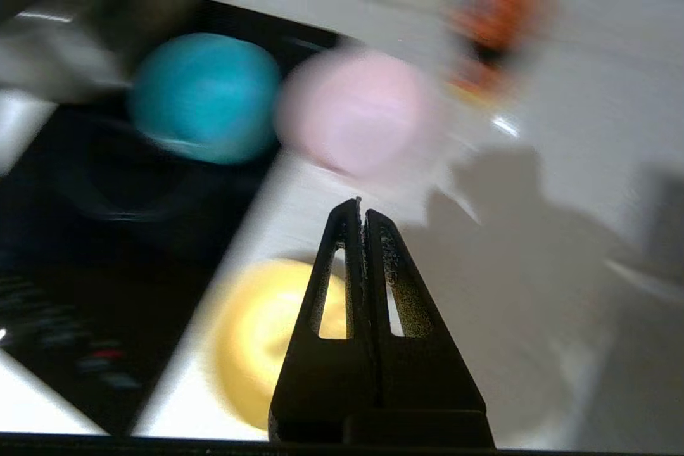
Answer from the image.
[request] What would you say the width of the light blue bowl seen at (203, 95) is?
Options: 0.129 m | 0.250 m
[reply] 0.129 m
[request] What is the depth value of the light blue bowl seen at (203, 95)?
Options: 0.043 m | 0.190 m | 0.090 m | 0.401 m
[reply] 0.401 m
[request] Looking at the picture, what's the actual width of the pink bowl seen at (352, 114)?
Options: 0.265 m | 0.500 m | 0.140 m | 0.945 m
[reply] 0.140 m
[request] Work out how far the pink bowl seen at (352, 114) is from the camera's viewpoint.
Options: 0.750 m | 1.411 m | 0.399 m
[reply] 0.399 m
